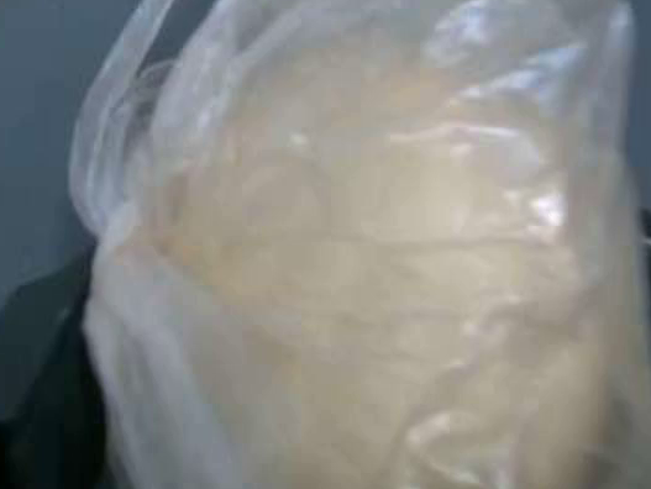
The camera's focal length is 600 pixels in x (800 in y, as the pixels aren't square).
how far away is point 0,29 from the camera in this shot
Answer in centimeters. approx. 19 centimeters
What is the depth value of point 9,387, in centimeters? approx. 9 centimeters
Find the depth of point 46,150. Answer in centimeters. approx. 16 centimeters
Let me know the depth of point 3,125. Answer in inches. approx. 7 inches
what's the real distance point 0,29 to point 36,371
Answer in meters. approx. 0.13 meters
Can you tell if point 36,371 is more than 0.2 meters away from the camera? no
